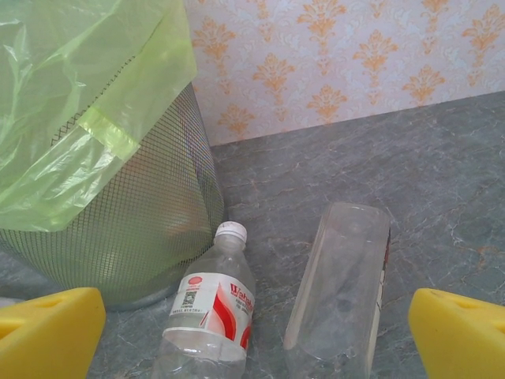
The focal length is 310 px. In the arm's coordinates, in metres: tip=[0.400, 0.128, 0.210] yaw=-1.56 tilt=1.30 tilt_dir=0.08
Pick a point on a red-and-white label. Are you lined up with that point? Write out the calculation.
Red-and-white label: pixel (215, 298)
Where the gripper would land if lowered straight down: below the picture
Error right in the picture: about -0.063 m
Error up in the picture: about 0.076 m
Picture right, in the arm's axes = (cos(yaw), sin(yaw)) = (cos(-1.56), sin(-1.56)) = (0.011, -1.000)
Picture up, in the arm's axes = (-sin(yaw), cos(yaw)) = (1.000, 0.011)
Move = error right * picture right + error up * picture up = -0.063 * (0.011, -1.000) + 0.076 * (1.000, 0.011) = (0.075, 0.064) m
New position = tip + move = (0.400, 0.128) + (0.075, 0.064) = (0.475, 0.192) m
Length of the move = sqrt(0.075^2 + 0.064^2) = 0.099 m
Lined up (within 0.02 m)? 0.099 >= 0.02, so no
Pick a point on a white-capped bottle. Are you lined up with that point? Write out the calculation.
White-capped bottle: pixel (207, 332)
Where the gripper would land if lowered straight down: below the picture
Error right in the picture: about -0.066 m
Error up in the picture: about 0.050 m
Picture right, in the arm's axes = (cos(yaw), sin(yaw)) = (cos(-1.56), sin(-1.56)) = (0.011, -1.000)
Picture up, in the arm's axes = (-sin(yaw), cos(yaw)) = (1.000, 0.011)
Move = error right * picture right + error up * picture up = -0.066 * (0.011, -1.000) + 0.050 * (1.000, 0.011) = (0.049, 0.067) m
New position = tip + move = (0.400, 0.128) + (0.049, 0.067) = (0.449, 0.195) m
Length of the move = sqrt(0.049^2 + 0.067^2) = 0.083 m
Lined up (within 0.02 m)? 0.083 >= 0.02, so no
